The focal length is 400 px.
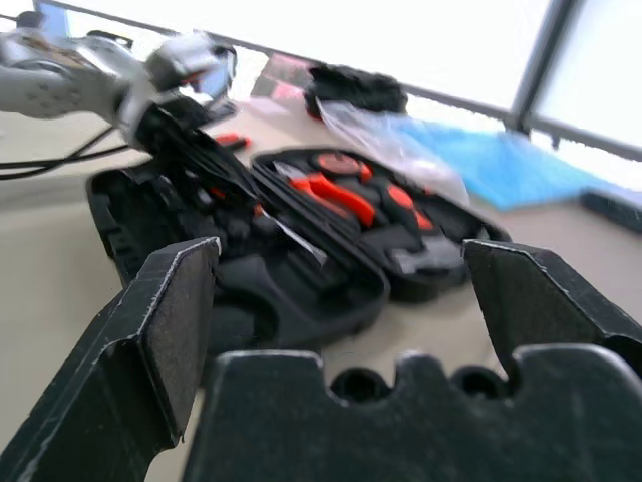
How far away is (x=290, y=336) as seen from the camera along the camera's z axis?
0.21m

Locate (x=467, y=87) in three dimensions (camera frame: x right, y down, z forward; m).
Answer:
(0.348, -0.344, 0.905)

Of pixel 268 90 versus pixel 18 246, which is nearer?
pixel 18 246

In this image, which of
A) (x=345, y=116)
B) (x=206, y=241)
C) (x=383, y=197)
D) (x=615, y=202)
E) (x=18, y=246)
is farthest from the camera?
(x=345, y=116)

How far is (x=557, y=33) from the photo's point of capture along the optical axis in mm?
772

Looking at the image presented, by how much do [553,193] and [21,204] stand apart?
585mm

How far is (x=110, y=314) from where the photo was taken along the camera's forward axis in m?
0.06

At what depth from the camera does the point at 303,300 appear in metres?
0.25

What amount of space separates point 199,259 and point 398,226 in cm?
27.1

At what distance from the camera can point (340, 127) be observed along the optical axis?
0.58 meters

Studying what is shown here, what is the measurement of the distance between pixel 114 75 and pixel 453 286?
30.6 cm

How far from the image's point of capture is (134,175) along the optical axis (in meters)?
0.33

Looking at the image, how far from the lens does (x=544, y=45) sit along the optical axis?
78.8 cm

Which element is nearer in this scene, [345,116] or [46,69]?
[46,69]

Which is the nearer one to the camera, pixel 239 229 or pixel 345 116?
pixel 239 229

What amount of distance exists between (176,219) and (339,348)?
0.497 ft

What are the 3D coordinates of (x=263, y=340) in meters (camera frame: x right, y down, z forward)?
(-0.028, 0.054, 0.212)

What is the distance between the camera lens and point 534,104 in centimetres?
83.2

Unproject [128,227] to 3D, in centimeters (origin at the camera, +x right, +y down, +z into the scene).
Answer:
(-13.2, -0.8, 28.1)

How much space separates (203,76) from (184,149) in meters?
0.05

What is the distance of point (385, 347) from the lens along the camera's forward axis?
242mm

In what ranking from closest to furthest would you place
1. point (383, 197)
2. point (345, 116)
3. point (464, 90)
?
1. point (383, 197)
2. point (345, 116)
3. point (464, 90)

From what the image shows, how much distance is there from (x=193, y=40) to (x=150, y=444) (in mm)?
289
